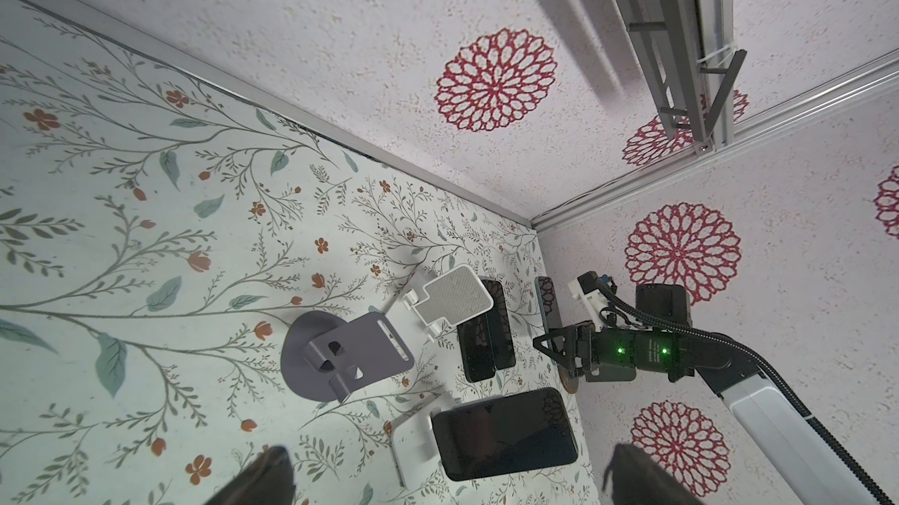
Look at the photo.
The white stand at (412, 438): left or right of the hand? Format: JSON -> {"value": "left"}
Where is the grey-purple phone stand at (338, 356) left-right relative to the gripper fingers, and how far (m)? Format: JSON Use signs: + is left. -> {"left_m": 0.100}
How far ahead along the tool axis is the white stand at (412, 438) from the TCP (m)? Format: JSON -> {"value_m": 0.206}
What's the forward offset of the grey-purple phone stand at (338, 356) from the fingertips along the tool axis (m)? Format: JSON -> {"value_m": 0.175}
